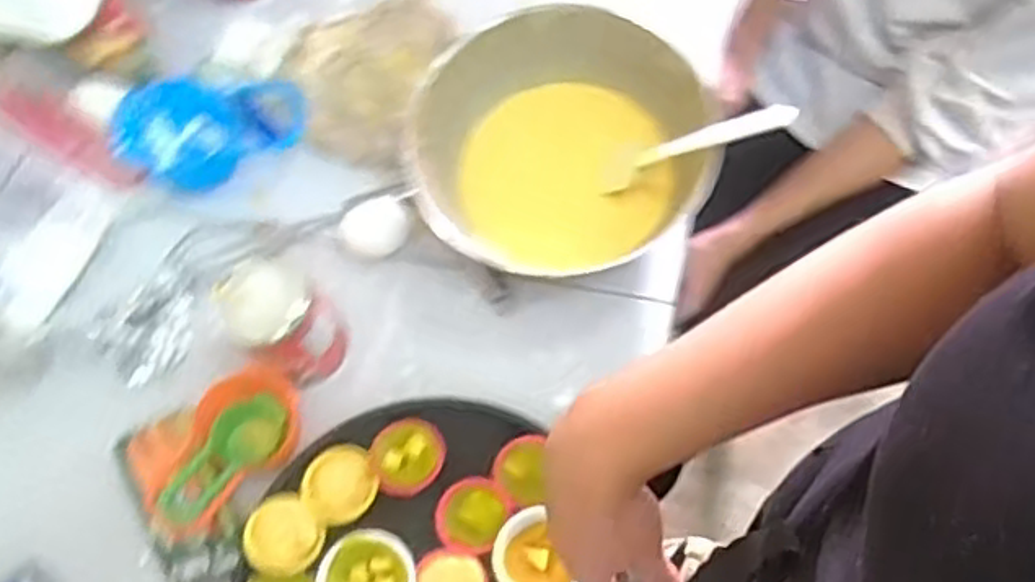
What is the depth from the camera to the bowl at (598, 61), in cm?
73.2
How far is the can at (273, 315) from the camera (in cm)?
71.1
